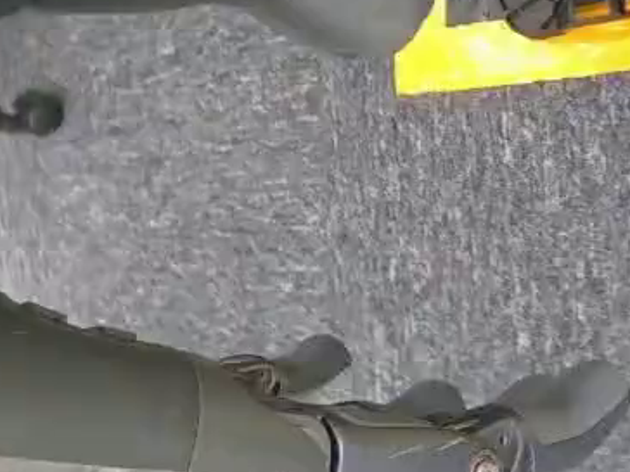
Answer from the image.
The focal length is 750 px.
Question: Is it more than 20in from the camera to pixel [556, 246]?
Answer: Yes

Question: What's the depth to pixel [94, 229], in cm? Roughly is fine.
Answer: 113cm

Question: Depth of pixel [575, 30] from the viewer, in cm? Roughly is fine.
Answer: 65cm

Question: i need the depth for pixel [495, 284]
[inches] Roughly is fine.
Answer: 29in

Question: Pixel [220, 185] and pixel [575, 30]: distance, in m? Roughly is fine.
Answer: 0.48m

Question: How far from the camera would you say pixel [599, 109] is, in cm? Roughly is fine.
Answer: 65cm

